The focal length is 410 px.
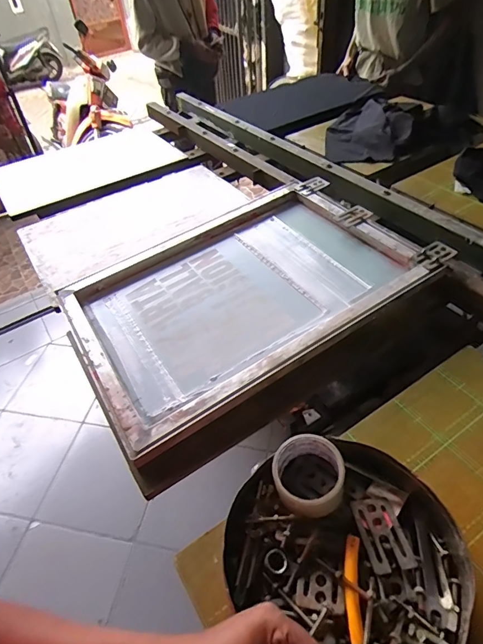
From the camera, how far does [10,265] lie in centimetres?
248.6

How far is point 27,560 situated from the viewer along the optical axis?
1414mm

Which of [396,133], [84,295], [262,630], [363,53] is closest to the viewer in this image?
[262,630]

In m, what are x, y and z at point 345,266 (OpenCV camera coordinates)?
(0.221, -0.119, 0.873)

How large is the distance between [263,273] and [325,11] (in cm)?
191.8

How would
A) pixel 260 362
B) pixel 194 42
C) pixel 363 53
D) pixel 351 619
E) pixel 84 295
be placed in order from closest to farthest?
pixel 351 619 → pixel 260 362 → pixel 84 295 → pixel 363 53 → pixel 194 42

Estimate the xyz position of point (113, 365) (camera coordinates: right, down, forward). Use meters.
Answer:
(-0.234, 0.078, 0.747)

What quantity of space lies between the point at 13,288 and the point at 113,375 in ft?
6.313

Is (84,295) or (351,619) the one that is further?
(84,295)

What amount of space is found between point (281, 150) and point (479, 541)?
1.211 metres

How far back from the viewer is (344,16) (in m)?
1.980

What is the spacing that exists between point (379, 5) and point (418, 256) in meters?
1.398

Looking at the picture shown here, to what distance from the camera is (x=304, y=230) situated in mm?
987

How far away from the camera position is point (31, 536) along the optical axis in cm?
144.8

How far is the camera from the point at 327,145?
1.349 m

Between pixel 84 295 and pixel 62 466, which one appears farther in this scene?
pixel 62 466

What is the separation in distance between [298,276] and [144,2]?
5.770 ft

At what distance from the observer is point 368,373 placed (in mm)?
1141

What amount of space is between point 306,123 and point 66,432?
1567mm

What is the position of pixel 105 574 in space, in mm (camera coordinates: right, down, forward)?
(-450, 833, 1384)

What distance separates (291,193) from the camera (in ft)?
3.393

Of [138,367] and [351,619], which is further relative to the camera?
[138,367]

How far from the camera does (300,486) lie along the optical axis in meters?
0.546
